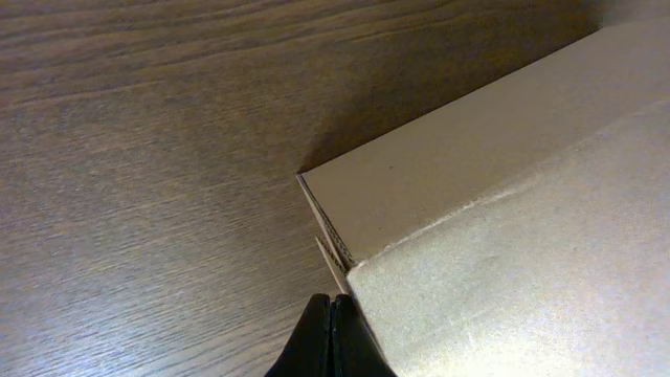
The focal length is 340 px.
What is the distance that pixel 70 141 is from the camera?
0.148 metres

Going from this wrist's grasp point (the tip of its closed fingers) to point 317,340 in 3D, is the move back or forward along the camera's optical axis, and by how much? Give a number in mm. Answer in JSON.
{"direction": "back", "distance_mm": 29}

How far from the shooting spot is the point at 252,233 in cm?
17.6

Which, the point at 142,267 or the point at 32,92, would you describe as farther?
the point at 142,267

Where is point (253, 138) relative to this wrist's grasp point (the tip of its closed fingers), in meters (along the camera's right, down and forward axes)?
(-0.039, -0.058, 0.070)

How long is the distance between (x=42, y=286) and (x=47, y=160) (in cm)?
6.1

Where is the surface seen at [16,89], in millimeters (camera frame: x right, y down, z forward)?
(-132, -41, 139)

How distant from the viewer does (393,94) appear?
0.573 feet

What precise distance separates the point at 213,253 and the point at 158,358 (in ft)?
0.220

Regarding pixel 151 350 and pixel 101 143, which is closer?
pixel 101 143

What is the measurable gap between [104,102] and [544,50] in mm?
225

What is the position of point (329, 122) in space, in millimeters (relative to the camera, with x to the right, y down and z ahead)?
(-4, -34, 171)

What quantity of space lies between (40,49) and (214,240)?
0.108 m

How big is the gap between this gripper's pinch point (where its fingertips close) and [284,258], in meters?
0.092

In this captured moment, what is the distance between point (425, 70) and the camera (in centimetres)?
17.6

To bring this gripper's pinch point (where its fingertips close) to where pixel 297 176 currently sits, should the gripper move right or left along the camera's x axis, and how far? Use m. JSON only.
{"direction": "left", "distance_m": 0.019}

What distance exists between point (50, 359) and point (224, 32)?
183mm

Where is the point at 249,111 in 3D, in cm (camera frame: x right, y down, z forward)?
(-4.1, -3.7, 16.1)

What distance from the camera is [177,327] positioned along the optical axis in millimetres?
180

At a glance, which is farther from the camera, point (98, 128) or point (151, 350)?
point (151, 350)

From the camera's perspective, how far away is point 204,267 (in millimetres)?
175

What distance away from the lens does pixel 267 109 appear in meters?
0.163

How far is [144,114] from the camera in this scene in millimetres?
152

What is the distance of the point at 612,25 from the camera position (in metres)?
0.191

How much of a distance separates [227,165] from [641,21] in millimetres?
239
